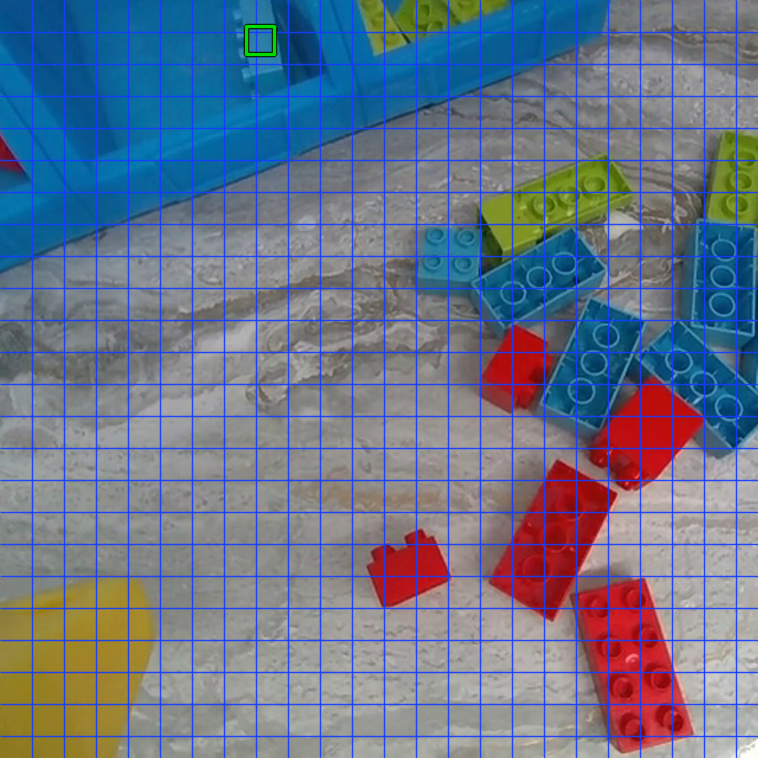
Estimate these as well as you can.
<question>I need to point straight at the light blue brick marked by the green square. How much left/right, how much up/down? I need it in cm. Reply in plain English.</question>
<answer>11.5cm to the left and 9.6cm up in the gripper frame.</answer>
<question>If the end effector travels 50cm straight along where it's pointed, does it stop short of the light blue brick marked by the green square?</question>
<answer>No.</answer>
